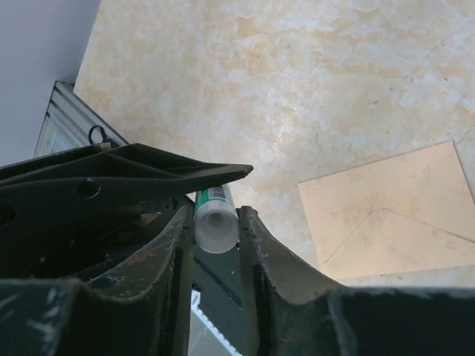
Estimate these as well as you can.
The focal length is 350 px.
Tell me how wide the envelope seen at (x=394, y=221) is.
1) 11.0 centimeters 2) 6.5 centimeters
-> 1
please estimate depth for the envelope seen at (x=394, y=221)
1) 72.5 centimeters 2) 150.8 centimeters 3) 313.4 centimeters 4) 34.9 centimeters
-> 4
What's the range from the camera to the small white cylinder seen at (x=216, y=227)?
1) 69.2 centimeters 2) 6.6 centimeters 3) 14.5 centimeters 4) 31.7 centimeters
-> 3
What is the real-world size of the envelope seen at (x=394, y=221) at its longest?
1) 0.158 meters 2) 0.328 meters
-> 1
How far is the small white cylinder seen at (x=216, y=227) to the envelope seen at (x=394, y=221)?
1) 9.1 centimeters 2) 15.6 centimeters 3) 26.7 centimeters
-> 3
